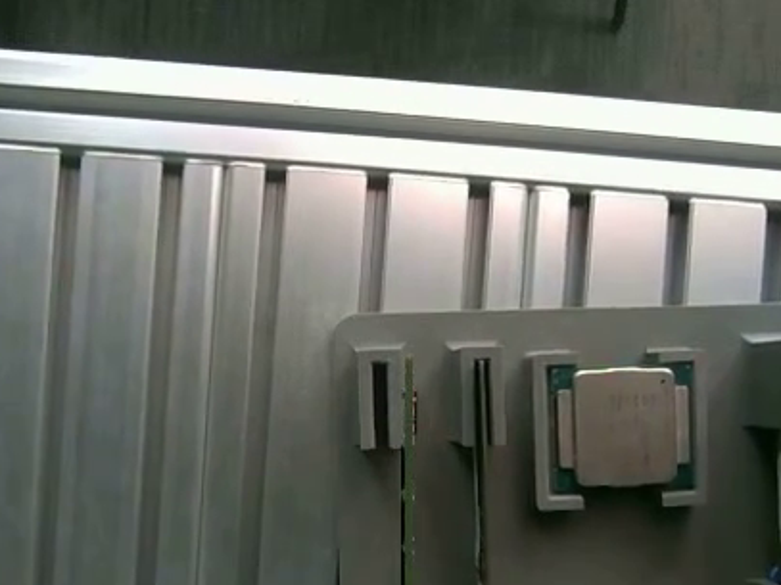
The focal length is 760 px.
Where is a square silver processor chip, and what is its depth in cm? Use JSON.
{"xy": [624, 403], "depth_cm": 27.9}
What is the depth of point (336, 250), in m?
0.294
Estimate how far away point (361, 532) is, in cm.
29.0
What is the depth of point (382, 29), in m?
1.164
